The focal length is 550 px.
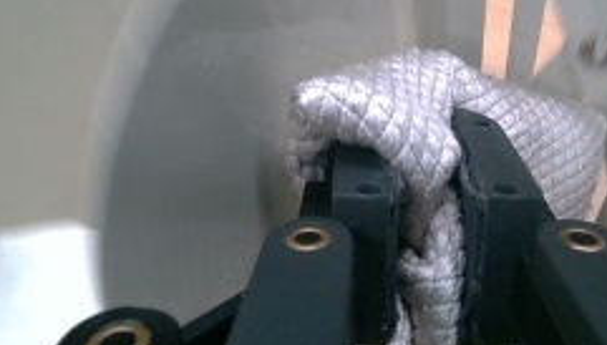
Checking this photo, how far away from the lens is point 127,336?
0.211 ft

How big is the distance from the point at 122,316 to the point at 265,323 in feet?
0.060

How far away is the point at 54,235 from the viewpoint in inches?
9.34

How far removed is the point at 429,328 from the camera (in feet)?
0.275

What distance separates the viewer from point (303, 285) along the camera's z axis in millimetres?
64

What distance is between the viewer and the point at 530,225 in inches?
2.90

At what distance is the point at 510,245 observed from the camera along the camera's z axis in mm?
75

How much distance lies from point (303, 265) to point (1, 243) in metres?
0.214

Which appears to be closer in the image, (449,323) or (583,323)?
(583,323)

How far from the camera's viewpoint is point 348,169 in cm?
8.3

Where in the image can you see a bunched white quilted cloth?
(429, 104)

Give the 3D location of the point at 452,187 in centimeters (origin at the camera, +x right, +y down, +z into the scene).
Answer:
(2.4, 0.2, 8.8)

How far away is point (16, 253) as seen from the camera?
23.7cm

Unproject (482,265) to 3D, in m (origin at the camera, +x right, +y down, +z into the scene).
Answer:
(0.026, 0.013, 0.077)

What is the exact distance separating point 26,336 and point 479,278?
190mm

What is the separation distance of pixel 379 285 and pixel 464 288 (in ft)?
0.051
